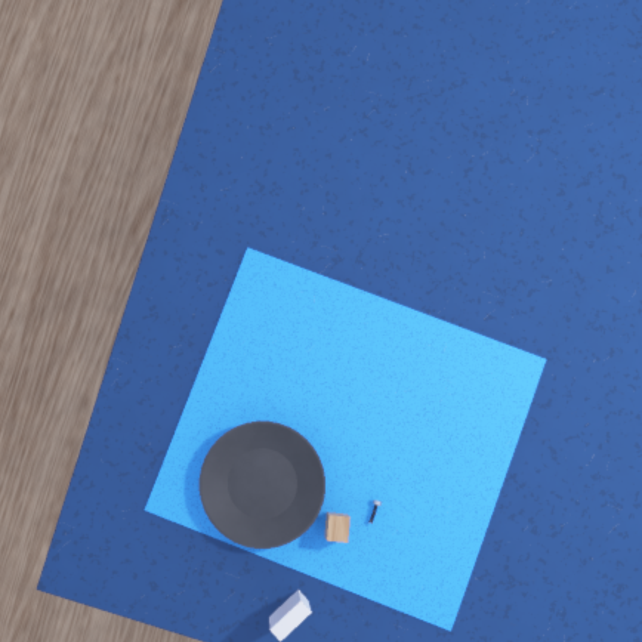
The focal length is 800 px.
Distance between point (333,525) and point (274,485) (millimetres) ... 90
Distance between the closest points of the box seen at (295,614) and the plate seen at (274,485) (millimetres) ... 59
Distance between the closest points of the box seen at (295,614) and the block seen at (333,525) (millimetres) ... 72
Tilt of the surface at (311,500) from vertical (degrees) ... 58
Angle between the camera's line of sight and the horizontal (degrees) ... 81
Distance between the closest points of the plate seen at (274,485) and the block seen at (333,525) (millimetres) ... 10
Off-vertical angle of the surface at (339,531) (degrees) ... 90
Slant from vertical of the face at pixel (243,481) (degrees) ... 90
